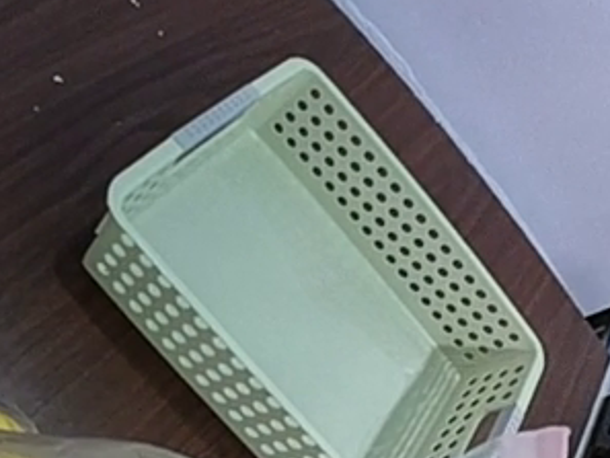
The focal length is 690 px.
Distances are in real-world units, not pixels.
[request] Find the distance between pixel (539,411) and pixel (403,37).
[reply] 406 millimeters.
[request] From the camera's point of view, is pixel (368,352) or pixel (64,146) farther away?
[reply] Pixel (368,352).
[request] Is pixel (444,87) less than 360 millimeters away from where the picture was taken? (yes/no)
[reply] No.
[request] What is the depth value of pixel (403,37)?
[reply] 722 millimeters.
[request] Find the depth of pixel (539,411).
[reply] 609 millimeters.
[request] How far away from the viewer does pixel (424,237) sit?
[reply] 511 millimeters.
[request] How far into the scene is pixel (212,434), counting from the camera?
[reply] 415 millimeters.
